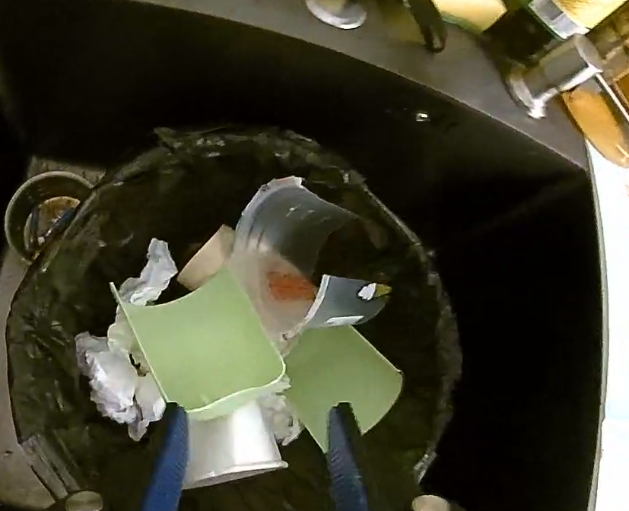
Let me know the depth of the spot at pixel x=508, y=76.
27.3 centimeters
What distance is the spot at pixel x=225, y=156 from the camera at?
26.1 centimeters
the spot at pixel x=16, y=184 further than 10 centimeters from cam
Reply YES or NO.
YES
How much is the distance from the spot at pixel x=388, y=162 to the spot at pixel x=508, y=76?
10.3 centimeters
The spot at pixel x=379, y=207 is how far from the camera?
27.7 centimeters
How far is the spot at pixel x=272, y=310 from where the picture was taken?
29.4 centimeters
